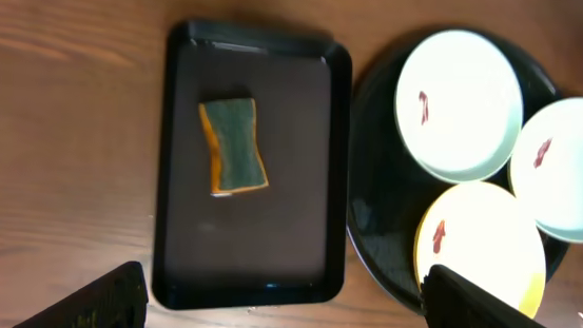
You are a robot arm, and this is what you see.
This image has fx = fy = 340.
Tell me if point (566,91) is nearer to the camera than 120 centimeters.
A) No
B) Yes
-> B
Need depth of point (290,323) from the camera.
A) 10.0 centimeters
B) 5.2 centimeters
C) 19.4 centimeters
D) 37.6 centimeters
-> D
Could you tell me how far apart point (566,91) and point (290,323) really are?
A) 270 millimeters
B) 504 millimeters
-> B
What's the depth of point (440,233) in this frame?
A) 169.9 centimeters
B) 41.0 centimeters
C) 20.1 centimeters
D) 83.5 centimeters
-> B
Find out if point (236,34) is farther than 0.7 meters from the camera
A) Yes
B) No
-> B
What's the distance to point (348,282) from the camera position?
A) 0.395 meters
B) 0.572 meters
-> A
